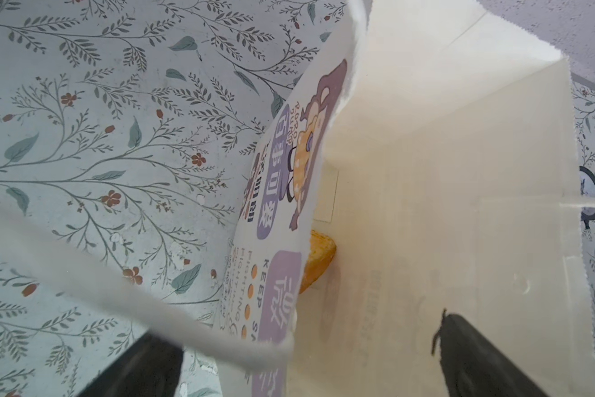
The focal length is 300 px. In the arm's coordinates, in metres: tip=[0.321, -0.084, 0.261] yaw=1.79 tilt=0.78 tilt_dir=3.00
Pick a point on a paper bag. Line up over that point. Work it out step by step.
Paper bag: pixel (476, 126)
Where the gripper would land: (234, 271)
Gap right in the image ≈ 0.122 m
Gap up in the image ≈ 0.092 m
Image right, in the arm's axes = (cos(yaw), sin(yaw)) = (cos(1.79), sin(1.79)) = (-0.217, 0.976)
Image up, in the arm's axes = (-sin(yaw), cos(yaw)) = (-0.976, -0.217)
Move = gap right · image right + gap up · image up = 0.122 · (-0.217, 0.976) + 0.092 · (-0.976, -0.217) = (-0.116, 0.099) m
Target = tip + move = (0.321, -0.084) + (-0.116, 0.099) = (0.205, 0.015) m
Length of the move = √((-0.116)² + 0.099²) = 0.153 m
Already lined up (within 0.02 m)? 0.153 ≥ 0.02, so no
